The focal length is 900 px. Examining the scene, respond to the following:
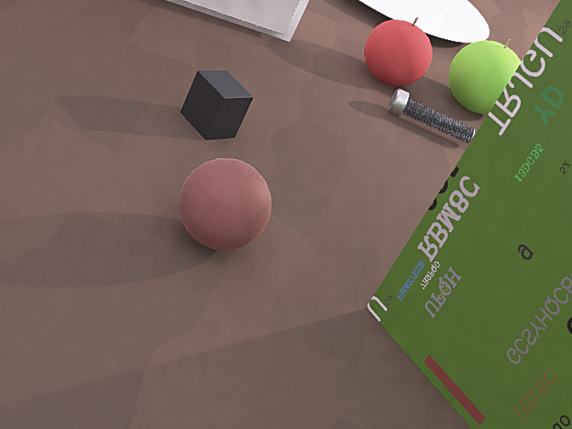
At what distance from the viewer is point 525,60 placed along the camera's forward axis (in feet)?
1.58

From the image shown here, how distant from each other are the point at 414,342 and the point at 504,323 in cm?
6.7

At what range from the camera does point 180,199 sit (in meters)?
0.55

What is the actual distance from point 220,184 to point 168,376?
123 mm

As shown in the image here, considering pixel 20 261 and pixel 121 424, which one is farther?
pixel 20 261

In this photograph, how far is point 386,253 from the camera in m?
0.65

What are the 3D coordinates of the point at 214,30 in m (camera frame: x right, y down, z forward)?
(-0.066, -0.168, 0.825)

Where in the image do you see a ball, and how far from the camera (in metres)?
(225, 203), 0.528 metres

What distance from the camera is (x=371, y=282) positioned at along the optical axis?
60.8 centimetres

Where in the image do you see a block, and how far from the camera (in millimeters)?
[216,105], 651 millimeters

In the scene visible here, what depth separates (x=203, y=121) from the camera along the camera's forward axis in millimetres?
663

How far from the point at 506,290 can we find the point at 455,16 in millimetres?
717

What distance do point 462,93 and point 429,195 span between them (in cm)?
20.4

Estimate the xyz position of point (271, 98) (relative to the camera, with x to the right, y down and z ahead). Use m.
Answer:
(-0.012, -0.098, 0.765)

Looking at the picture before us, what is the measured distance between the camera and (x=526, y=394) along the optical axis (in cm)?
50.0

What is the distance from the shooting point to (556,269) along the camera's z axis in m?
0.48

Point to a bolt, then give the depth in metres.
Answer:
[428, 117], 0.837 metres

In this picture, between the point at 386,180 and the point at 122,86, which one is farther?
the point at 386,180

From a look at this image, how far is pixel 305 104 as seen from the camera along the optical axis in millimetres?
783
